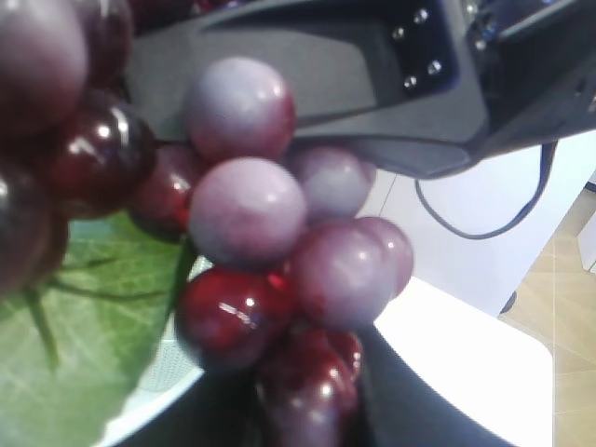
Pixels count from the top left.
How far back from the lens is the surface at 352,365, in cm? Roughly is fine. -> 8cm
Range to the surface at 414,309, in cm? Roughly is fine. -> 67cm
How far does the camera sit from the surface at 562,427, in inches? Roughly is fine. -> 68in
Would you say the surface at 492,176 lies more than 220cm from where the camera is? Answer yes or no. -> no
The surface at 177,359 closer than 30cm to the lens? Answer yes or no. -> no
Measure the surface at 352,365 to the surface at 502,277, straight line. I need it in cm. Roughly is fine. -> 131cm
